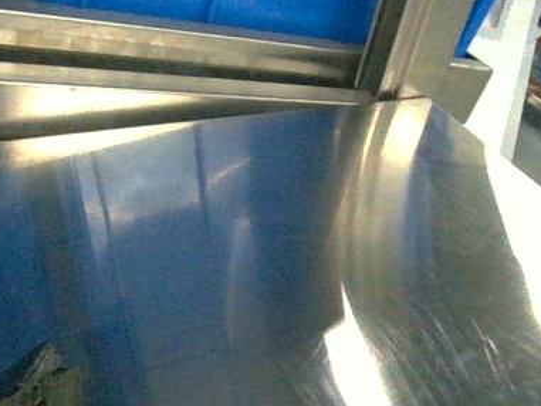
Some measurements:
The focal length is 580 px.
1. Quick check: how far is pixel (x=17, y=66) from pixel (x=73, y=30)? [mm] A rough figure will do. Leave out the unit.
51
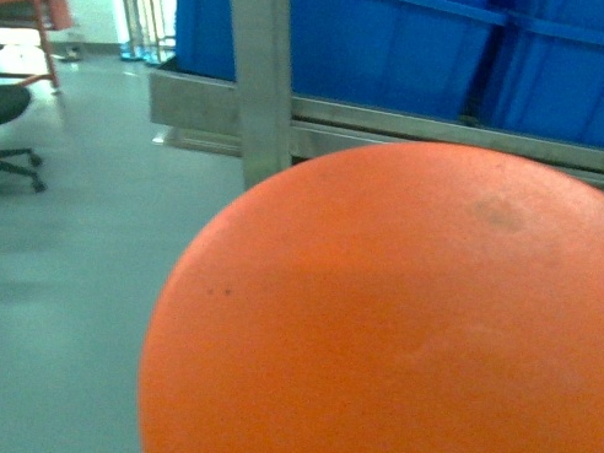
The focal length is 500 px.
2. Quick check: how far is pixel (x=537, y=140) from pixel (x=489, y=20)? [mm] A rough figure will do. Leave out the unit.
184
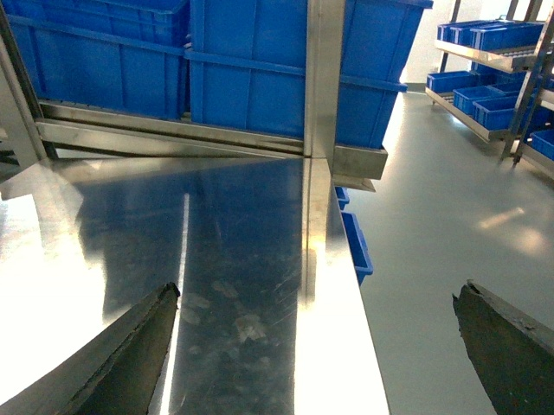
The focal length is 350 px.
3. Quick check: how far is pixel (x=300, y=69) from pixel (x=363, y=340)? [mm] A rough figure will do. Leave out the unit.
579
